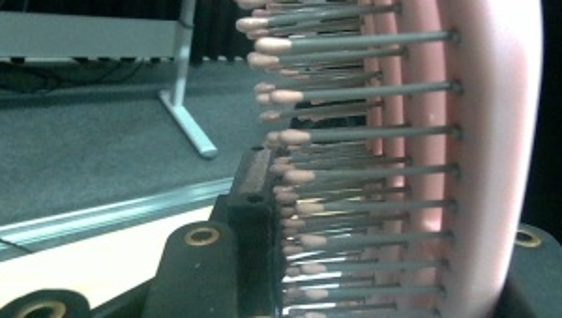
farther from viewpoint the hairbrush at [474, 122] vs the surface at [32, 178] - the surface at [32, 178]
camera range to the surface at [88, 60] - 197 centimetres
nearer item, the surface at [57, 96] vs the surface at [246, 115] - the surface at [57, 96]
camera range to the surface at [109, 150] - 149 centimetres
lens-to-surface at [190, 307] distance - 6 centimetres
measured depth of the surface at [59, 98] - 168 centimetres
